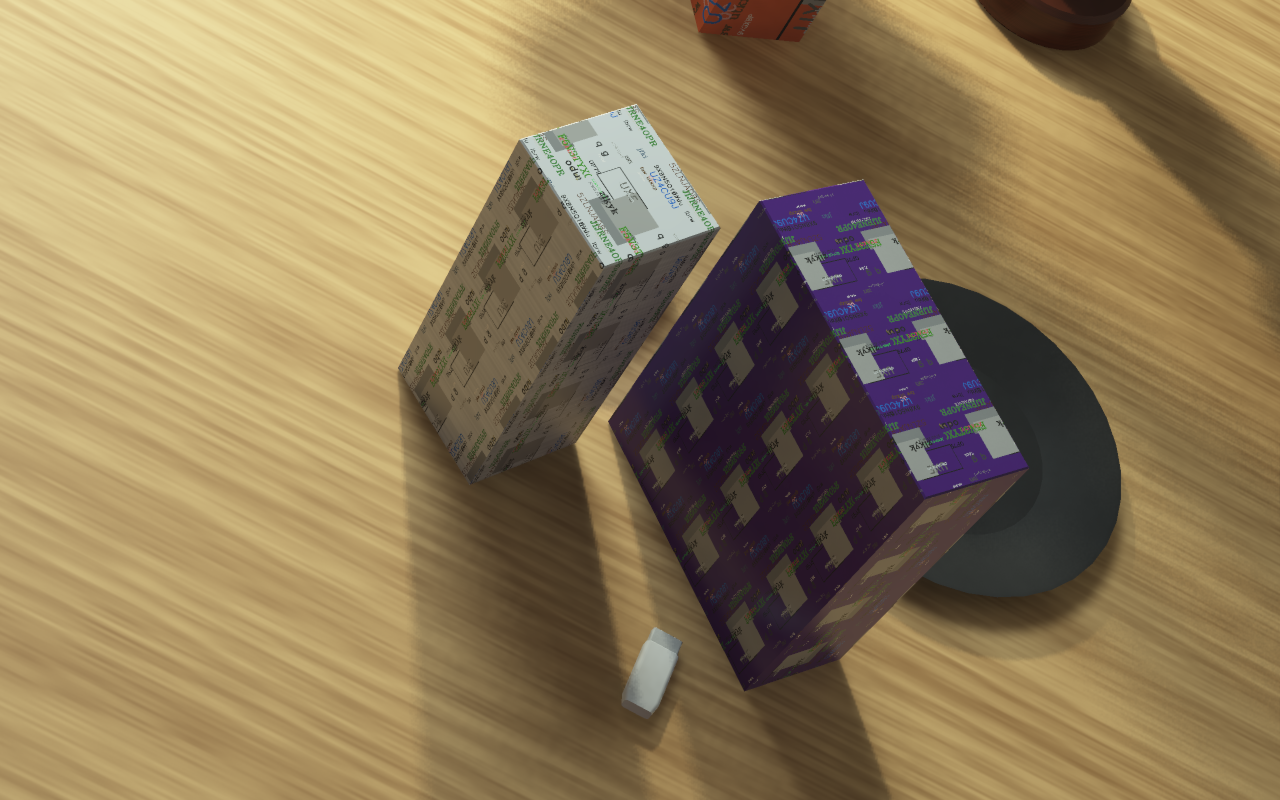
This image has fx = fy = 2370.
(1) Planning a pinch grasp on the box at <555, 290>: how wide is it?
Solution: ~10.4 centimetres
(2) What depth does the camera see the box at <555, 290> at?
Solution: ~111.6 centimetres
